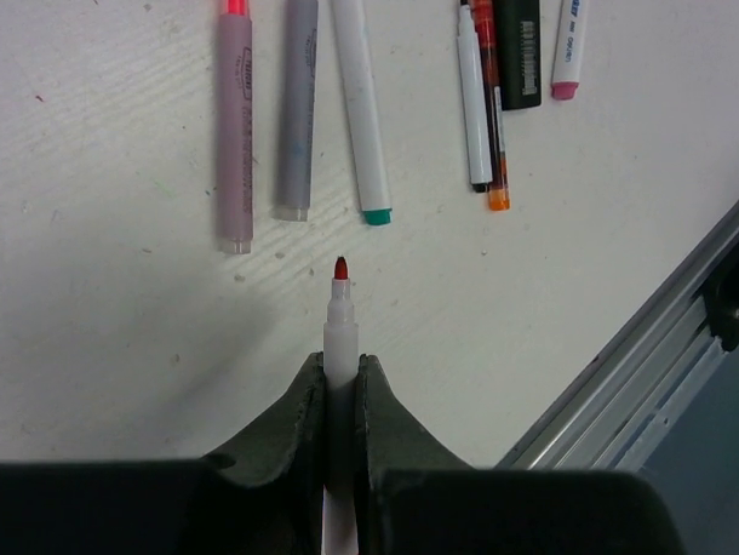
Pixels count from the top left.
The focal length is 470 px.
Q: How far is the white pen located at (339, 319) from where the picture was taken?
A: 119 mm
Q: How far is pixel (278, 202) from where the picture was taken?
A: 184 mm
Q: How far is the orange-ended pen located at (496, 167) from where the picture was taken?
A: 228 mm
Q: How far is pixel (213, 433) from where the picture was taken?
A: 185 mm
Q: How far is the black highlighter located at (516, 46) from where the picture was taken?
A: 218 mm
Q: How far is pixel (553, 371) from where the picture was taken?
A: 285 mm
